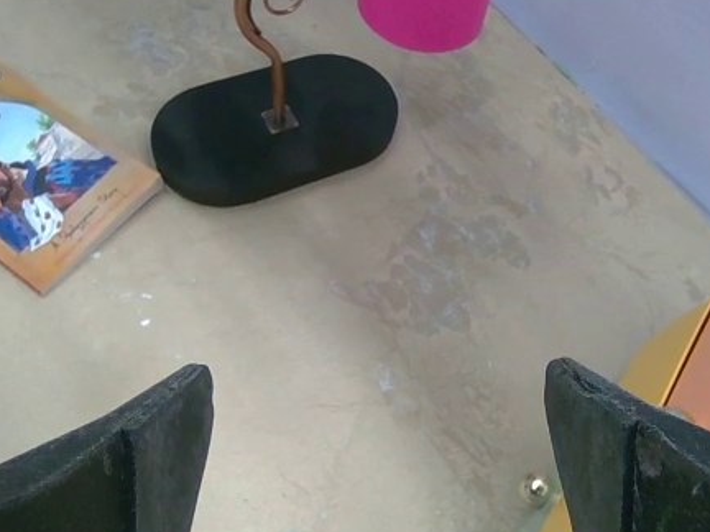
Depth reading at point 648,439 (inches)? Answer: about 3.6 inches
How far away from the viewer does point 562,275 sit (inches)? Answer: about 21.4 inches
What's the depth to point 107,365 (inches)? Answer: about 18.4 inches
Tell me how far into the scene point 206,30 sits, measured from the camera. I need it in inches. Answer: about 25.1 inches
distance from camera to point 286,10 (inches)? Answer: about 26.0 inches
